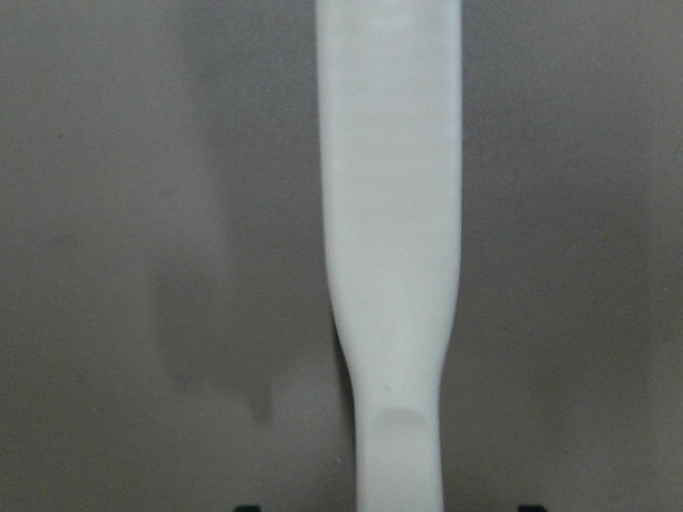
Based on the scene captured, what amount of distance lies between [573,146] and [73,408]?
0.754ft

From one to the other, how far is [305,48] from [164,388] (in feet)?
0.490

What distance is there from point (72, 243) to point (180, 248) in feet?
0.151

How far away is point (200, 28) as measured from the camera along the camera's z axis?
194 mm

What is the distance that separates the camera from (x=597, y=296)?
19.3 centimetres

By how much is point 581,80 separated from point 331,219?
115 millimetres

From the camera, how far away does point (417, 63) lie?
140 mm

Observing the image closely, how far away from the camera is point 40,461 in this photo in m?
0.211

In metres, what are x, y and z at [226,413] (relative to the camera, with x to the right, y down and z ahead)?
(-0.048, 0.066, 0.205)

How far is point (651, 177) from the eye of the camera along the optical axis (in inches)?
7.42

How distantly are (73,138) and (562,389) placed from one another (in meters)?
0.222

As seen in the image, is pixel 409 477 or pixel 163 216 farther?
pixel 163 216

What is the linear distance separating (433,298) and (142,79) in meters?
0.144

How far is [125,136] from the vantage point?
199mm

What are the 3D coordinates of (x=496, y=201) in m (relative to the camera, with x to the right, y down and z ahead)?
(0.060, -0.021, 0.192)

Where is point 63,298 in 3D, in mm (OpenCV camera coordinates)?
(-116, 18, 205)

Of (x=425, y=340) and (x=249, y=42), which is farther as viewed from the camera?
(x=249, y=42)

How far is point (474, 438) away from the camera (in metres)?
0.200

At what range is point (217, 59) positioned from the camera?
0.194 m

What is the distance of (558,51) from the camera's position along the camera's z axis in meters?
0.187
